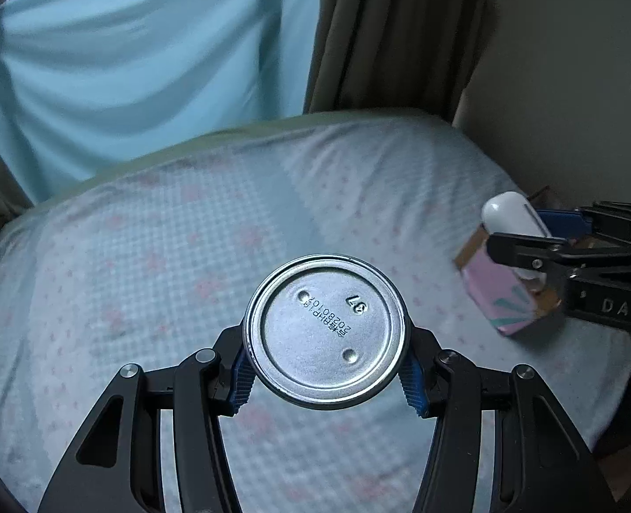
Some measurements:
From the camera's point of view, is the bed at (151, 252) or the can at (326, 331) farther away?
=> The bed, I'd say.
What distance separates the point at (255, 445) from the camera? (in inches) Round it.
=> 10 in, roughly.
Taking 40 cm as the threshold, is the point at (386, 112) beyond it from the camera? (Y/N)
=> Y.
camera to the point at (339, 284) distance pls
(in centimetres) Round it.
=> That's 9 cm.
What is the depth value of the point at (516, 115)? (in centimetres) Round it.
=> The camera is 57 cm from the point at (516, 115).
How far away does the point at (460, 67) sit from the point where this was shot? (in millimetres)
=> The point at (460, 67) sits about 631 mm away.
